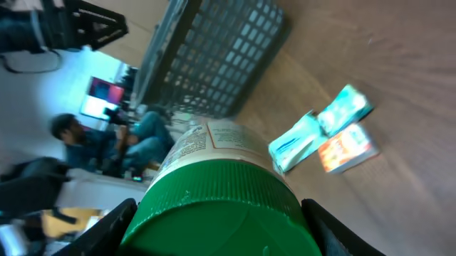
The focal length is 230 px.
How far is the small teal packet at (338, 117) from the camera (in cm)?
34.9
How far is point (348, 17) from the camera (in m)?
0.45
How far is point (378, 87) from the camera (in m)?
0.36
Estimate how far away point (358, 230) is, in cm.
31.8
